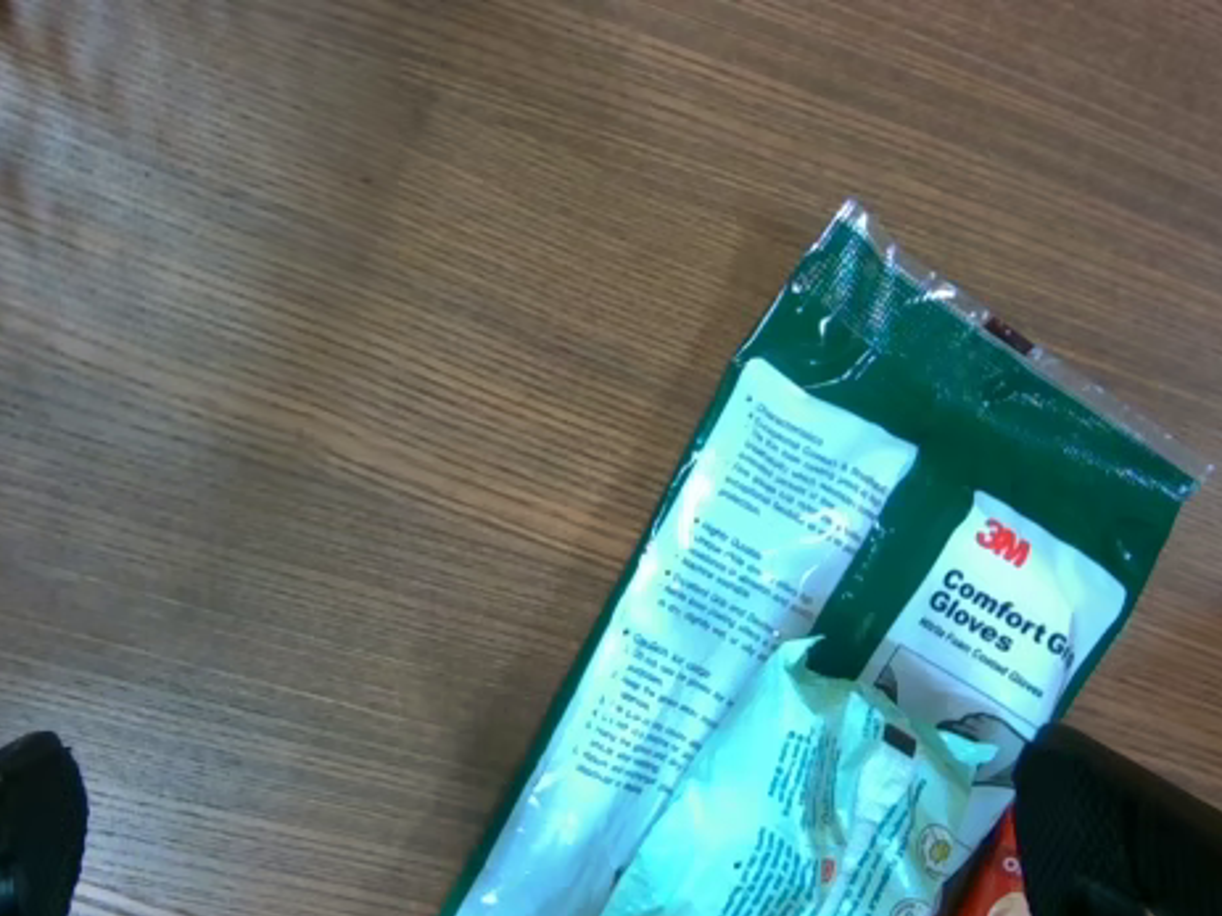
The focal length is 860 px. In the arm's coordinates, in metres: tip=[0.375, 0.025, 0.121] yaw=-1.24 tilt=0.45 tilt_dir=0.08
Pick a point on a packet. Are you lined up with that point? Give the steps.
Packet: at (903, 452)
Going straight down, the gripper lands at: (503, 590)
Offset right in the image ≈ 0.105 m
Offset up in the image ≈ 0.039 m
Image right, in the arm's axes = (cos(yaw), sin(yaw)) = (cos(-1.24), sin(-1.24)) = (0.325, -0.946)
Image up, in the arm's axes = (-sin(yaw), cos(yaw)) = (0.946, 0.325)
Move = offset right × image right + offset up × image up = 0.105 × (0.325, -0.946) + 0.039 × (0.946, 0.325) = (0.071, -0.087) m
Goal = tip + move = (0.375, 0.025) + (0.071, -0.087) = (0.446, -0.062) m
Length of the move = √(0.071² + (-0.087)²) = 0.112 m
Lined up (within 0.02 m)? 0.112 ≥ 0.02, so no
